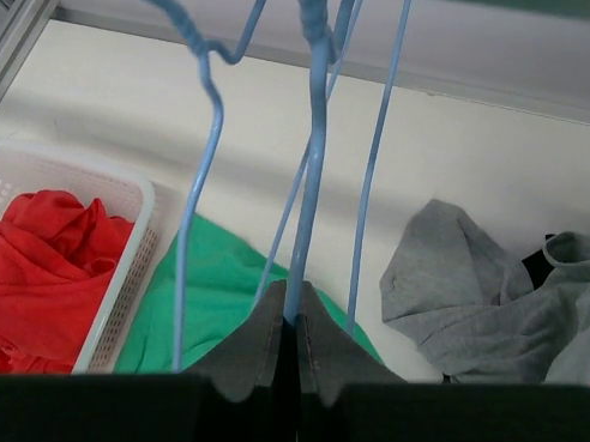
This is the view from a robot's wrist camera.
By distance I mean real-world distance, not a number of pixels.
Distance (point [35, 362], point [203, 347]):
0.194 meters
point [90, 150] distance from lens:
0.689 meters
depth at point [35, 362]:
0.535 meters
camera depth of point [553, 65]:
0.536 meters
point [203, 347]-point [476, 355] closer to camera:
point [476, 355]
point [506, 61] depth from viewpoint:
0.558 meters
